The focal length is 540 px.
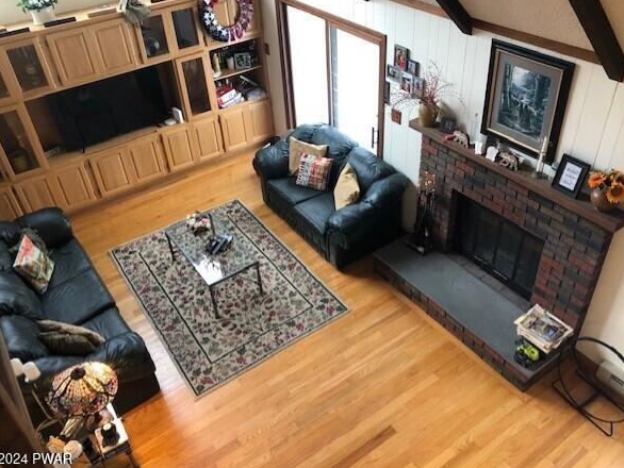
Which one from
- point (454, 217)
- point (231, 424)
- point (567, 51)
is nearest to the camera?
point (567, 51)

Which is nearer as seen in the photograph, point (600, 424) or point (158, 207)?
point (600, 424)

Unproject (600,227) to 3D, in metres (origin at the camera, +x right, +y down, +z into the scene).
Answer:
(1.86, -0.04, 3.46)

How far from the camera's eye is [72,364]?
3.61 m

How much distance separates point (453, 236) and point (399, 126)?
1.14 metres

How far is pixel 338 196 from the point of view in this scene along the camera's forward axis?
535cm

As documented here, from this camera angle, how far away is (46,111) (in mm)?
5720

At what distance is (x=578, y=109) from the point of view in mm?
3427

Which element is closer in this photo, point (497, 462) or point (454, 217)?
point (497, 462)

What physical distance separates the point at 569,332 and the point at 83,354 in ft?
11.4

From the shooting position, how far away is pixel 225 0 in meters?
5.91

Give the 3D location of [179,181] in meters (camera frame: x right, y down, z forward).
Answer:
(-1.63, -0.65, 6.68)

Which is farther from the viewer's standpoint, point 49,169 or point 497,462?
point 49,169

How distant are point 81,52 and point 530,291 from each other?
189 inches

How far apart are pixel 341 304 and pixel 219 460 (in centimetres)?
169

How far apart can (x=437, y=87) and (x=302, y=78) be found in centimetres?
232

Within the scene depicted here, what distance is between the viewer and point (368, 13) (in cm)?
478

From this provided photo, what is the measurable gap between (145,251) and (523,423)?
3859 mm

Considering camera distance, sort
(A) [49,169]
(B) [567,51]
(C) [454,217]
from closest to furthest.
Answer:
(B) [567,51] < (C) [454,217] < (A) [49,169]

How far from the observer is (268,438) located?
389cm

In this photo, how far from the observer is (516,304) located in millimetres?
4476

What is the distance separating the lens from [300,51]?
6.15 metres

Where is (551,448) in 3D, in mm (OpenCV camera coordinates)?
(1631, 1463, 3685)
